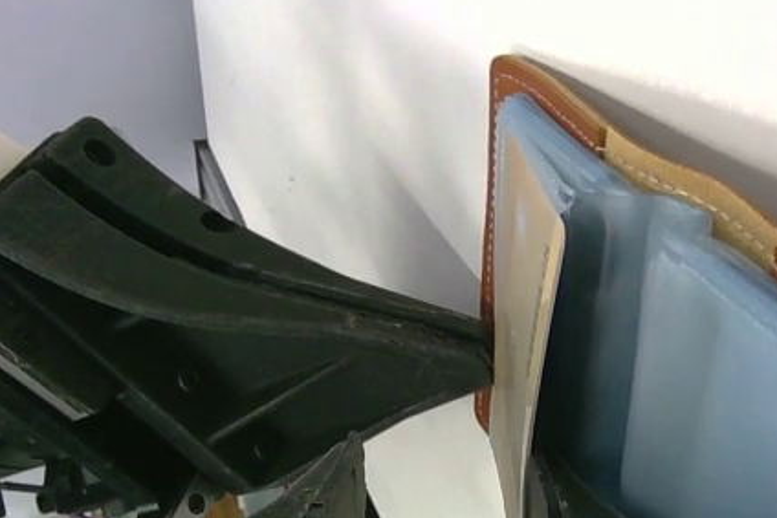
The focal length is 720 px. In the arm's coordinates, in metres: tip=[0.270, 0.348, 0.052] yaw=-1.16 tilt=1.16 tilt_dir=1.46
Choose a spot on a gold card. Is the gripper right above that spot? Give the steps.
Gold card: pixel (530, 229)
Where the gripper would land: (510, 438)
Error right in the image ≈ 0.015 m
Error up in the image ≈ 0.049 m
Image right, in the arm's axes = (cos(yaw), sin(yaw)) = (cos(-1.16), sin(-1.16)) = (0.399, -0.917)
Image up, in the arm's axes = (-sin(yaw), cos(yaw)) = (0.917, 0.399)
Move = error right × image right + error up × image up = 0.015 × (0.399, -0.917) + 0.049 × (0.917, 0.399) = (0.051, 0.006) m
Target = tip + move = (0.270, 0.348) + (0.051, 0.006) = (0.321, 0.354) m
Distance to move = √(0.051² + 0.006²) = 0.051 m
Lined up (within 0.02 m)? 0.051 ≥ 0.02, so no
